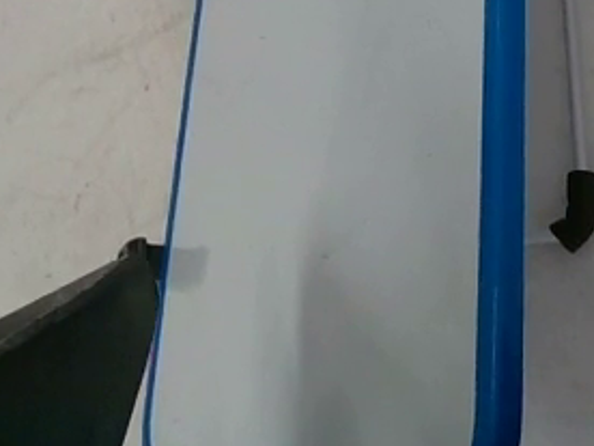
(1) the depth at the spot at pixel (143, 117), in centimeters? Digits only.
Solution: 37.0
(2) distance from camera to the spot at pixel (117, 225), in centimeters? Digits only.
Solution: 36.2
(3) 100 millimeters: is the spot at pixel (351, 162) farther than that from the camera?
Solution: yep
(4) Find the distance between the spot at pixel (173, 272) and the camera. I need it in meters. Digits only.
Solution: 0.300
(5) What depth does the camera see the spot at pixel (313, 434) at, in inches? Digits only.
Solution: 6.6
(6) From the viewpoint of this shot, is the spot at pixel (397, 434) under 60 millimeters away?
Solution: nope
